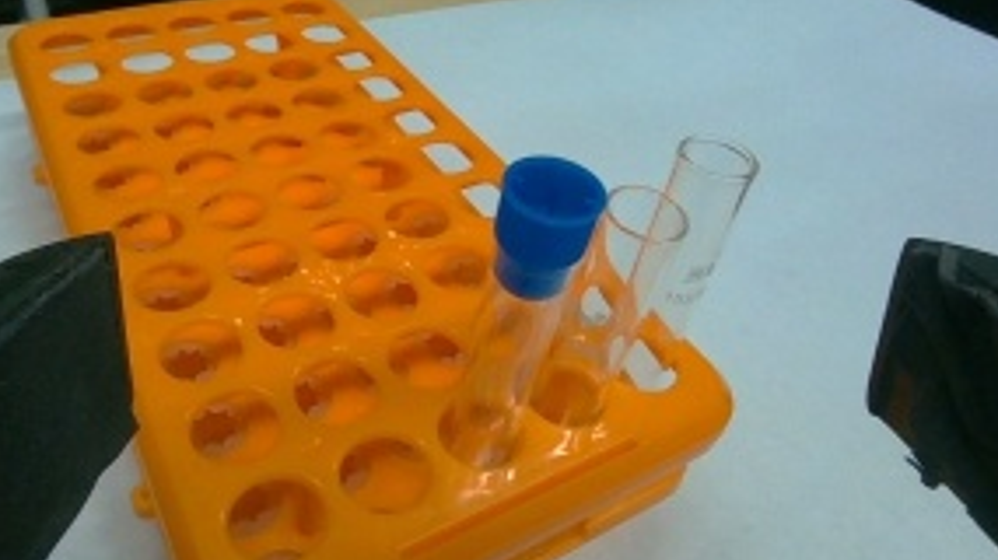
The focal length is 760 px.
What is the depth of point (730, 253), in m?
0.293
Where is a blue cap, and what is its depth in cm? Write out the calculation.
Position in the image: (555, 197)
Opposite edges: (533, 299), (561, 158)
Apparent size = sqrt((561 - 533)^2 + (299 - 158)^2) = 144 px
Real size ≈ 2.3 cm
Depth = focal length * real size / apparent size = 760 * 2.3 / 144 = 12.1 cm
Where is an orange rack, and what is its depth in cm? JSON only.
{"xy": [285, 180], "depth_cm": 22.0}
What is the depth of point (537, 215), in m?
0.115
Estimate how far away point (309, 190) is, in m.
0.220
